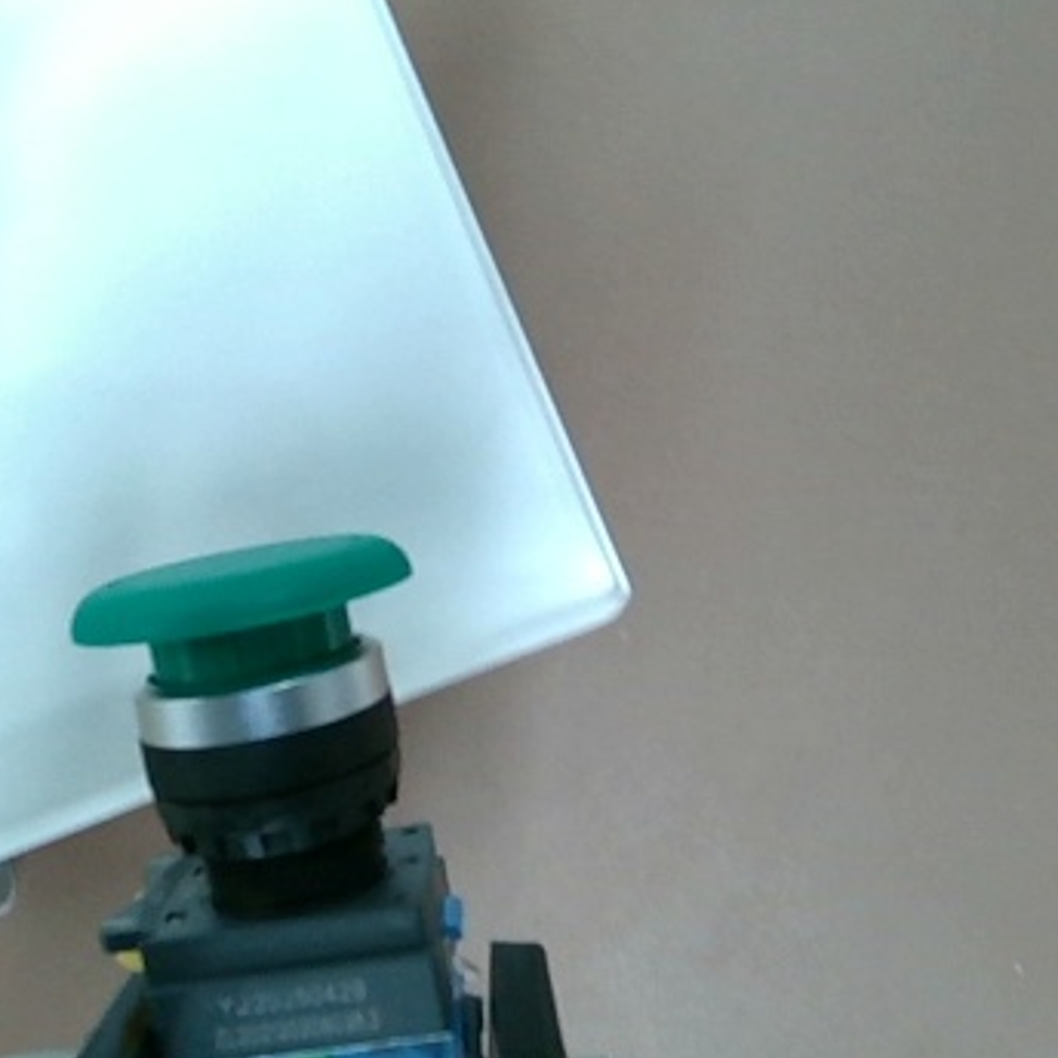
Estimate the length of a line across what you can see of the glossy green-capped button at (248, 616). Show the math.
Real span ≈ 3.0 cm
Opposite edges: (116, 645), (389, 587)
Span in the image = √((389 − 116)² + (645 − 587)²) = 279 px
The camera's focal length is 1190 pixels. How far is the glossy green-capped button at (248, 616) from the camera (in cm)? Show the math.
Distance = focal length × real span / span in the image = 1190 × 3.0 / 279 = 12.8 cm
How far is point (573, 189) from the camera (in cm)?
41.4
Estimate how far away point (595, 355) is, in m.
0.41
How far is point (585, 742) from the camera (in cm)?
39.5
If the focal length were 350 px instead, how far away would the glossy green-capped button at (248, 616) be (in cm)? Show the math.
Distance = focal length × real span / span in the image = 350 × 3.0 / 279 = 3.8 cm
